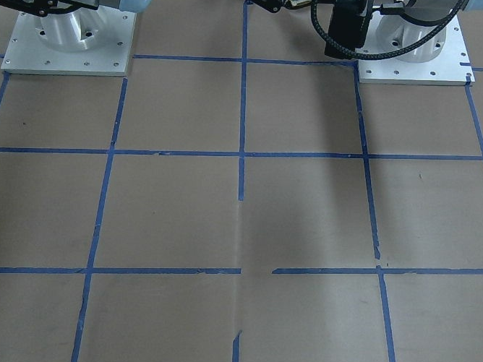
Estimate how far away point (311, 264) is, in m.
0.863
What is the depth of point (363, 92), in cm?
105.7
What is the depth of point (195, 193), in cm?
92.2
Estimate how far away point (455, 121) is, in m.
1.037
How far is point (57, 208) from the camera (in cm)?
89.9
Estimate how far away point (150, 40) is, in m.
1.108
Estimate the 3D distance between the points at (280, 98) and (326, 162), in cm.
17.8
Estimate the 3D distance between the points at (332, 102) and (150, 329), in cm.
56.9
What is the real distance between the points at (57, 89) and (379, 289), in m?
0.753
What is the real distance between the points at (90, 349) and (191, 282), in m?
0.184
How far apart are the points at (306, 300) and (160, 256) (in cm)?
26.1
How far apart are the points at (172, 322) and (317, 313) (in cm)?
23.5
